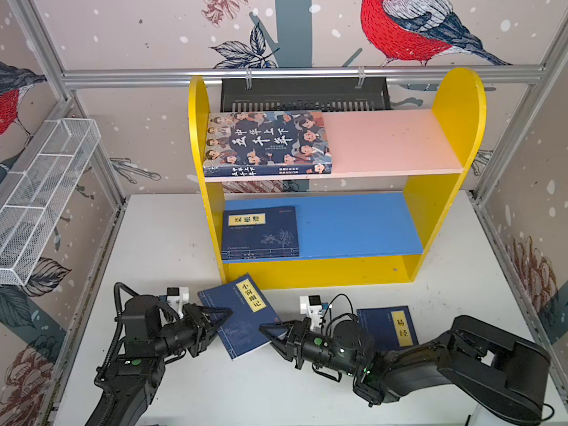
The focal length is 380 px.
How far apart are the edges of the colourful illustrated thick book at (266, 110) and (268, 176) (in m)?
0.17
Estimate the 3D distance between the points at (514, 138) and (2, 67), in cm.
127.6
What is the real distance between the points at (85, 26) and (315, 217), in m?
0.71
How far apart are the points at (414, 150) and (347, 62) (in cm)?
34.6
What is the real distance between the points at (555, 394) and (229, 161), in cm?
87.1
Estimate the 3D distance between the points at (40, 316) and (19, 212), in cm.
27.2
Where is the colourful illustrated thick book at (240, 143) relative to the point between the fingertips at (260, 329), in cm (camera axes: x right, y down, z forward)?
-3.5, -37.0, -5.8
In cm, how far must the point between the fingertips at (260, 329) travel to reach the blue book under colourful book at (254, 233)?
24.6
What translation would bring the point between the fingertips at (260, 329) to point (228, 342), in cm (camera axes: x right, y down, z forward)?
-6.2, 1.8, -2.8
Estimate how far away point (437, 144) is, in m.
0.77
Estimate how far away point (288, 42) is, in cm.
91.3
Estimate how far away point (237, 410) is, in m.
0.82
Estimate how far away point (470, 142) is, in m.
0.68
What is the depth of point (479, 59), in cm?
93.6
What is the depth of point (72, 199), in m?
0.81
